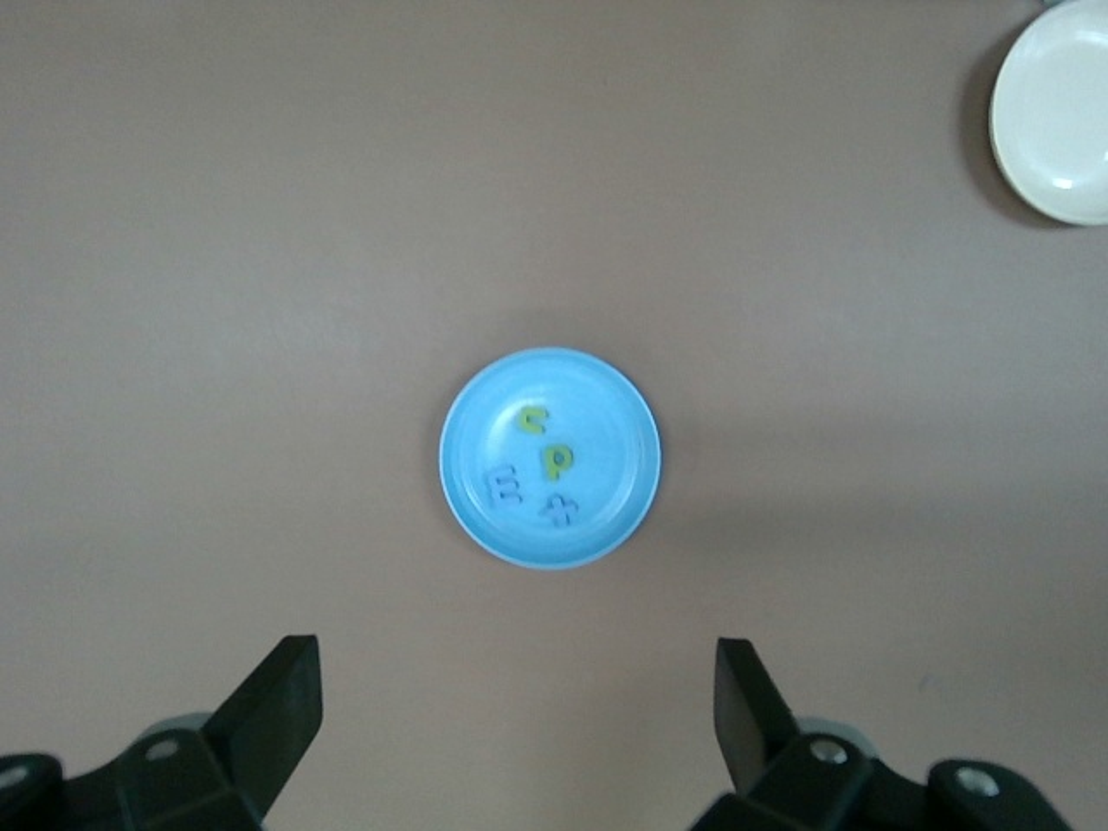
* **blue plate (x, y):** [598, 407]
